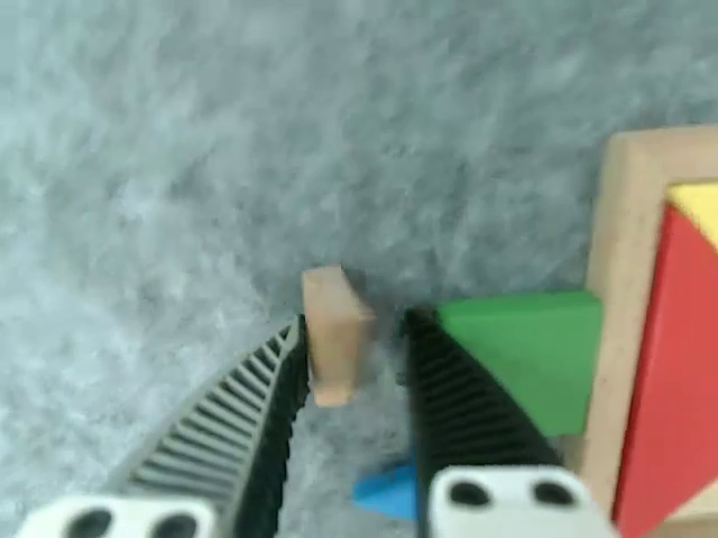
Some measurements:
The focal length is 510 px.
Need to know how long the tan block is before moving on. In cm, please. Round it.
Approx. 3 centimetres.
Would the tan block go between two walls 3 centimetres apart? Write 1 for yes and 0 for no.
1
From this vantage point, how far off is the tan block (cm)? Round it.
Approx. 10 centimetres.
